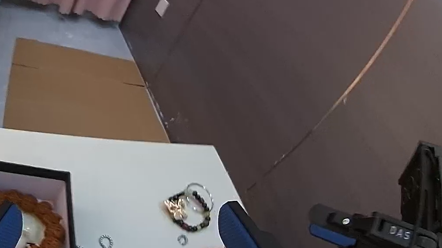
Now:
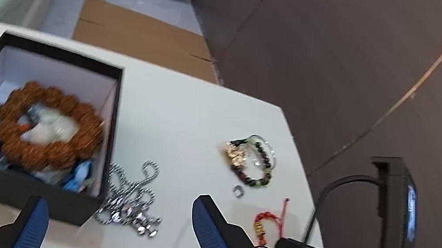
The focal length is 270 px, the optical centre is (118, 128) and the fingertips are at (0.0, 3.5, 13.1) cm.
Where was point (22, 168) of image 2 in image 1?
out of view
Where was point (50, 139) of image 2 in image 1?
[24, 244]
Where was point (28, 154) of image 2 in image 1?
out of view
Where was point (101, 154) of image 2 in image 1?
out of view
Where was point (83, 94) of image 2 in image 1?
[39, 192]
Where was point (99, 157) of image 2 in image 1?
out of view
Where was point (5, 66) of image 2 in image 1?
out of view
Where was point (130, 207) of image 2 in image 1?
out of view
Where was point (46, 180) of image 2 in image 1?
out of view
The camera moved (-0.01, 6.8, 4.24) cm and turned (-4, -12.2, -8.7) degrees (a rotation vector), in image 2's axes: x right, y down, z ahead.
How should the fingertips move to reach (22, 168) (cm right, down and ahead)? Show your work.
In image 1: out of view, so can't triangulate
Depth ≈ 17.8 cm
Right of the camera ≈ -6.7 cm
Down from the camera ≈ 2.8 cm
Offset = (right, down, depth) - fingertips = (-6.7, 2.8, 17.8) - (0.0, 3.5, 13.1) = (-6.7, -0.7, 4.7) cm
Between the fingers? no
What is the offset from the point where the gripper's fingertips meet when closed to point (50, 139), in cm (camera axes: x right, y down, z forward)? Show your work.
In image 1: (24, 244)
Lens distortion: too large to triangulate
Depth ≈ 18.8 cm
Right of the camera = (x - centre x) · depth / focal length = (50 - 118) · 18.8 / 270 = -4.7 cm
Down from the camera = (y - centre y) · depth / focal length = (139 - 128) · 18.8 / 270 = 0.8 cm
Offset = (right, down, depth) - fingertips = (-4.7, 0.8, 18.8) - (0.0, 3.5, 13.1) = (-4.7, -2.7, 5.7) cm
Between the fingers? no
